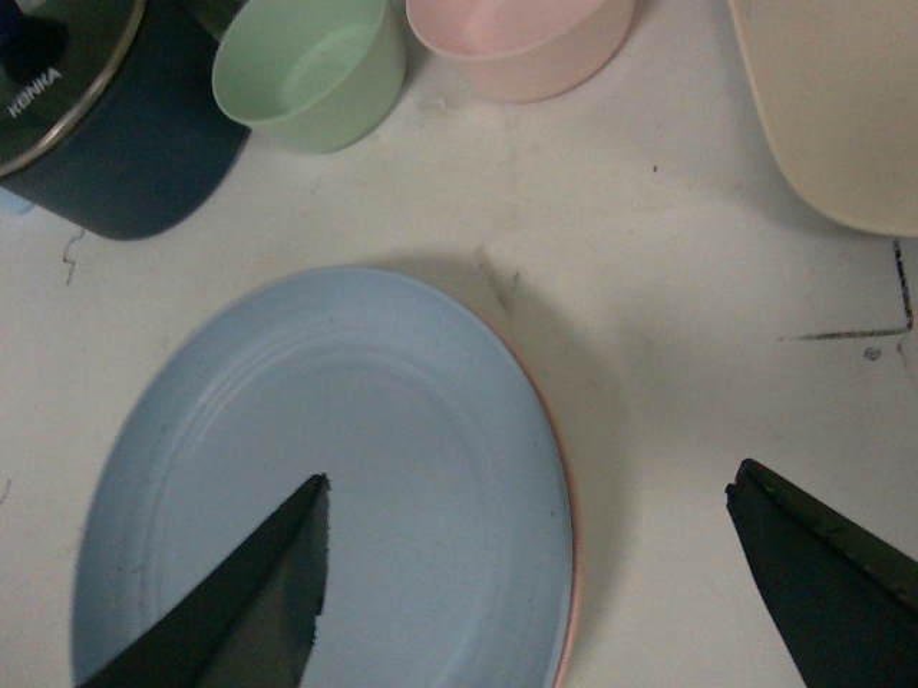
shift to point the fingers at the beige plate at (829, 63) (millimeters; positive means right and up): [141, 56]
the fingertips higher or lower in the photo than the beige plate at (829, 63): lower
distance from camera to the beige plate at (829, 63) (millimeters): 229
